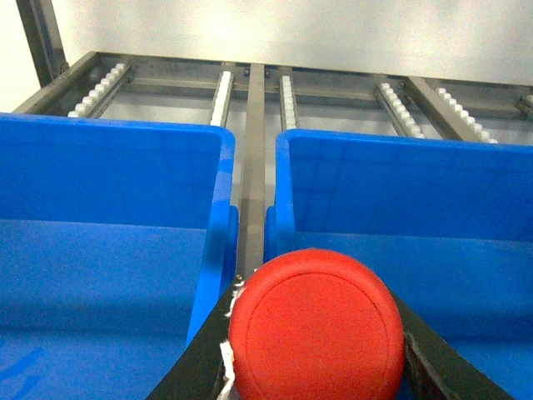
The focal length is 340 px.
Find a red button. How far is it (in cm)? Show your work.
Position in the image: (316, 333)
Opposite edges: (229, 324), (401, 324)
Size in the image = 401 - 229 = 172 px
Actual size ≈ 3.6 cm
Distance from the camera = focal length · actual size / size in the image = 340 · 3.6 / 172 = 7.1 cm
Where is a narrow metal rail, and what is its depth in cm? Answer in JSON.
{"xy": [252, 166], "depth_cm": 57.3}
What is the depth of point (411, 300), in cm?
42.6
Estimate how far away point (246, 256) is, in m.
0.422
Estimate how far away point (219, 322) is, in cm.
7.2
